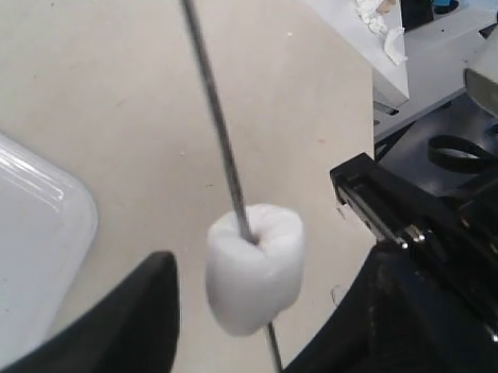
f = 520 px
Identify whether the white tray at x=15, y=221 is left or right of the gripper in the image. -> That's left.
find the forward offset of the white tray from the fingertips along the approach axis
I need it in mm. -> About 160 mm.
